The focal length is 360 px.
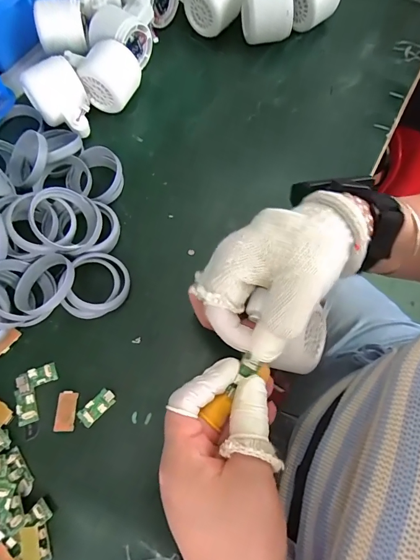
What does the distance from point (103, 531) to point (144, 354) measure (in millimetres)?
138

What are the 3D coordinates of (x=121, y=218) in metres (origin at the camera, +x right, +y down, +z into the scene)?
(-0.093, -0.064, 0.379)

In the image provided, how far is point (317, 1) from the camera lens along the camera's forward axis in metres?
0.441

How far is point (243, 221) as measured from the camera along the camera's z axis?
36.9 centimetres

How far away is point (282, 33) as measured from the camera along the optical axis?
44.4 cm

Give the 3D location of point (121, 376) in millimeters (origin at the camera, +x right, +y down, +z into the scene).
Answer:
(-78, 85, 320)

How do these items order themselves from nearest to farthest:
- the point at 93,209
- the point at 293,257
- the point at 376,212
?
the point at 293,257 → the point at 376,212 → the point at 93,209

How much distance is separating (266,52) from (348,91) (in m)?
0.115

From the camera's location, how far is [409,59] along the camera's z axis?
1.491 feet

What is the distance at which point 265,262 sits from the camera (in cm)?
24.0

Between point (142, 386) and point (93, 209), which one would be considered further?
point (93, 209)

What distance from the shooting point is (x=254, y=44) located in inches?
18.18

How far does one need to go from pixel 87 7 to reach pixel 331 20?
1.012 ft

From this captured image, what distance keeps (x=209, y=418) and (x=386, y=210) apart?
19.5cm

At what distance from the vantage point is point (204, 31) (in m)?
0.468

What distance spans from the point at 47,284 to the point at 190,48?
1.165 ft

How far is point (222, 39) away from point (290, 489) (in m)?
0.527

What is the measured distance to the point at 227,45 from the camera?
0.468 m

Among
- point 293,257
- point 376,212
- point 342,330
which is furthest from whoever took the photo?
point 342,330

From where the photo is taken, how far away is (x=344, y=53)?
1.510 feet

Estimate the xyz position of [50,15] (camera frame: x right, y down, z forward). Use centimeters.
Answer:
(-18.5, -30.7, 42.2)

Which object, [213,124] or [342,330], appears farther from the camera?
[342,330]

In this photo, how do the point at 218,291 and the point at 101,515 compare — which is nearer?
the point at 218,291
